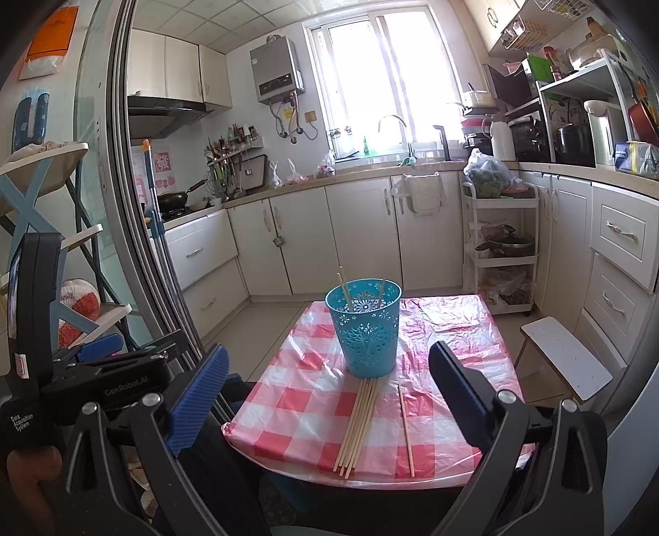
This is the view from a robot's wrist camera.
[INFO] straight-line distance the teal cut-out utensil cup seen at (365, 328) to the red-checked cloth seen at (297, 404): 7.4 inches
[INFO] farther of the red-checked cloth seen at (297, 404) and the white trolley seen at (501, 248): The white trolley
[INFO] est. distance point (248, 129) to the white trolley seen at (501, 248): 77.6 inches
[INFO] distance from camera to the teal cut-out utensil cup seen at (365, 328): 15.5 inches
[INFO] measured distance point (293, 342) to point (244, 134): 73.3 inches
